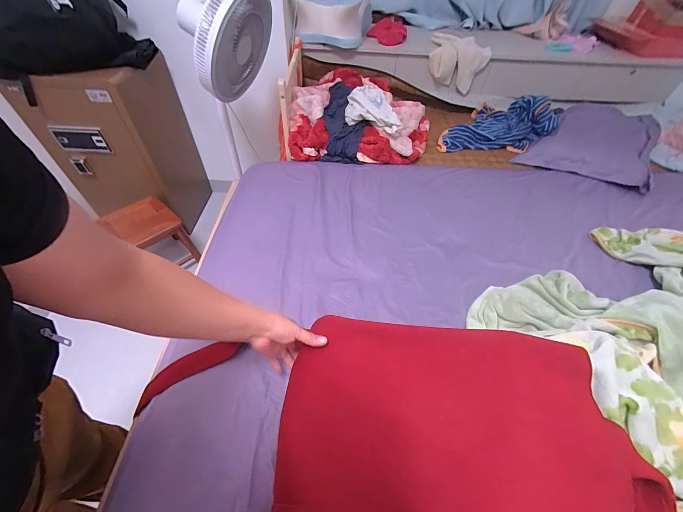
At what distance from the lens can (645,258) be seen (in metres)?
0.71

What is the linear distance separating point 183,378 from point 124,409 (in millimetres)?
634

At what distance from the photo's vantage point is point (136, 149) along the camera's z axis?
106.9 centimetres

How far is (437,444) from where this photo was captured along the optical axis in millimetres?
393

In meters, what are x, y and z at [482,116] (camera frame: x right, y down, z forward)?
(0.589, -0.585, 1.208)

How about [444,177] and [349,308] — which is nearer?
[349,308]

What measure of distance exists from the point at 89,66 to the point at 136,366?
973mm

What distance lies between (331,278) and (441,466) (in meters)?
0.43

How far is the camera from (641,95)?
116.4 centimetres

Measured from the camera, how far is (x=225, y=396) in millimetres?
542

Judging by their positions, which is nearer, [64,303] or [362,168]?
[64,303]

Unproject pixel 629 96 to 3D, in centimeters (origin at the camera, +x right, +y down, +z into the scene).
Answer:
(117.1, -65.0, 117.6)

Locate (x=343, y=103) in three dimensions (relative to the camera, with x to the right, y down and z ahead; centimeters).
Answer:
(0.8, -55.6, 105.2)

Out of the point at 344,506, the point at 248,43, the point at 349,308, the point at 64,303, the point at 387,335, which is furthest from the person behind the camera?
the point at 248,43

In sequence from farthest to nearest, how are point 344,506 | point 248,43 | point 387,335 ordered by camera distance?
point 248,43 > point 387,335 > point 344,506

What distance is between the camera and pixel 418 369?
1.467 feet

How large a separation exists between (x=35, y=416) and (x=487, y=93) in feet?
5.29

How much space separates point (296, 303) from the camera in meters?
0.69

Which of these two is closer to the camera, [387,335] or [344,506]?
[344,506]

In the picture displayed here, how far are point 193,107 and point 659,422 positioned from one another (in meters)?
1.55

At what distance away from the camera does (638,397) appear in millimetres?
422

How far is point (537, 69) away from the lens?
117.0cm

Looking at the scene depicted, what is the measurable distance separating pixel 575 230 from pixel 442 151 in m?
0.51
